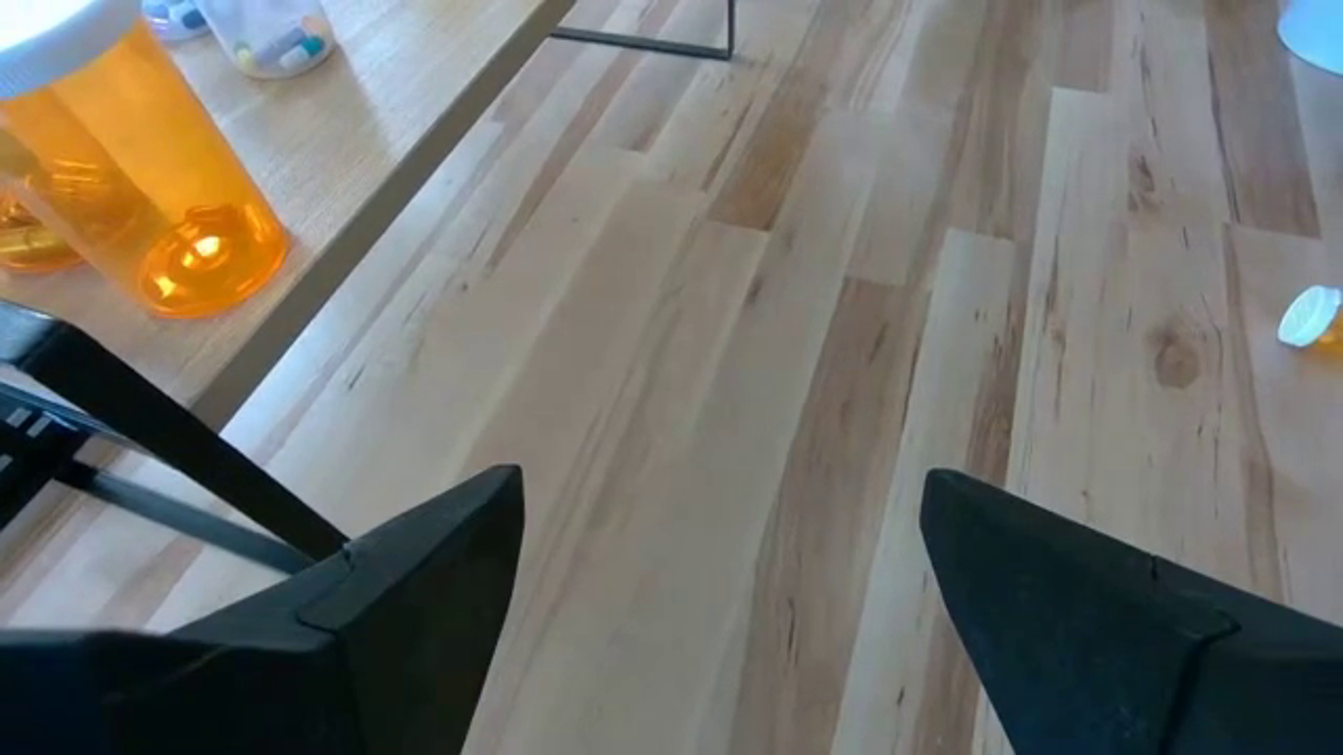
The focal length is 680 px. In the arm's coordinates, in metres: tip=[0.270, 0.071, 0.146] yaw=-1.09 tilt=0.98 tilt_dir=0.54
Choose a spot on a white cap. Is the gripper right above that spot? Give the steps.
White cap: at (1308, 317)
Spot straight below the gripper: (741, 705)
Offset right in the picture ≈ 0.260 m
Offset up in the picture ≈ 0.152 m
Picture right, in the arm's axes = (cos(yaw), sin(yaw)) = (cos(-1.09), sin(-1.09)) = (0.462, -0.887)
Picture up, in the arm's axes = (-sin(yaw), cos(yaw)) = (0.887, 0.462)
Move = offset right × picture right + offset up × picture up = 0.260 × (0.462, -0.887) + 0.152 × (0.887, 0.462) = (0.255, -0.160) m
New position = tip + move = (0.270, 0.071) + (0.255, -0.160) = (0.525, -0.089) m
Length of the move = √(0.255² + (-0.160)²) = 0.301 m
Lined up (within 0.02 m)? 0.301 ≥ 0.02, so no
